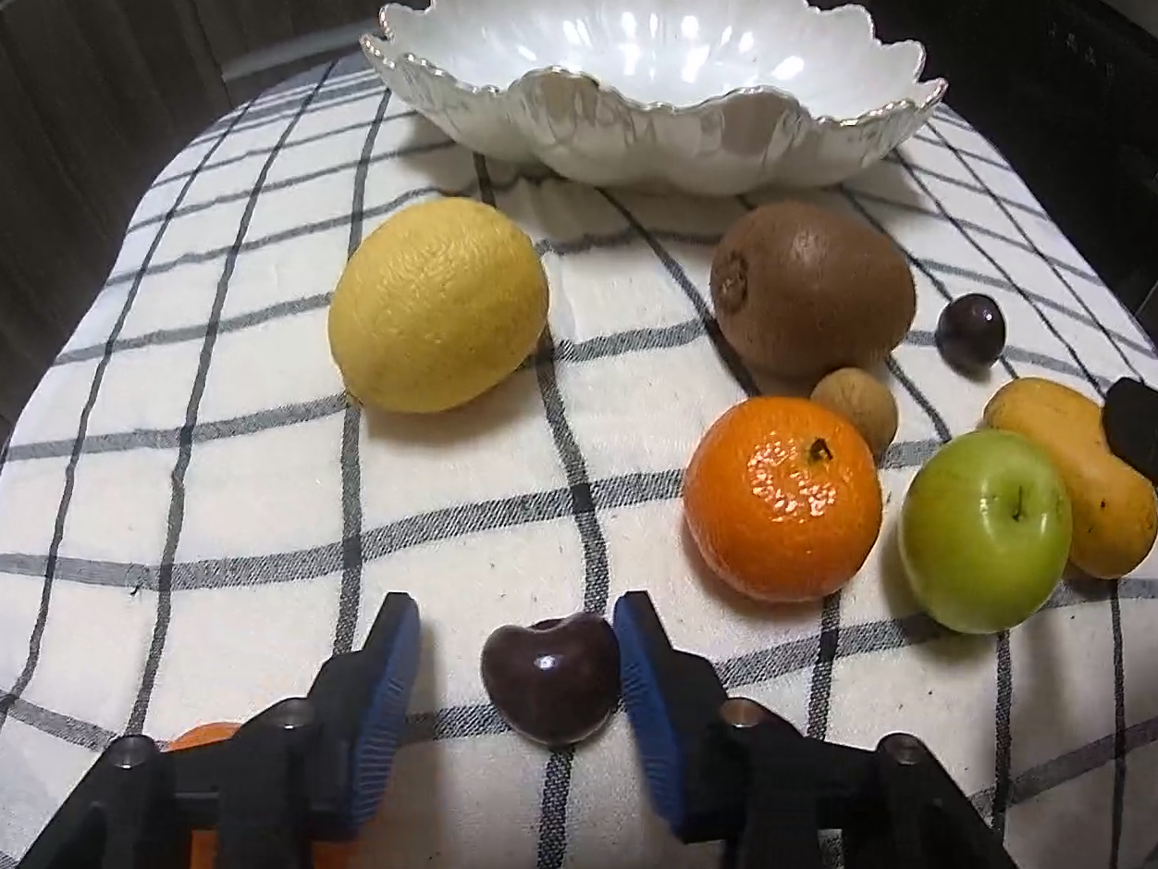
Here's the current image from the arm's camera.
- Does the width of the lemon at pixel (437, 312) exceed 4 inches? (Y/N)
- N.
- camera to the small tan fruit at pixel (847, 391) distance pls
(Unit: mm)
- Roughly 131 millimeters.
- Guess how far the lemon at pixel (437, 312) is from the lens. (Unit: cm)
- Roughly 13.0 centimeters.
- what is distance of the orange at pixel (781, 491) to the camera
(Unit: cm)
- Roughly 10.6 centimeters.
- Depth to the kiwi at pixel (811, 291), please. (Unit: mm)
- Roughly 129 millimeters.
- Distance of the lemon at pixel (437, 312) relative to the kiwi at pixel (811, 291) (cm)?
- Roughly 9.6 centimeters.
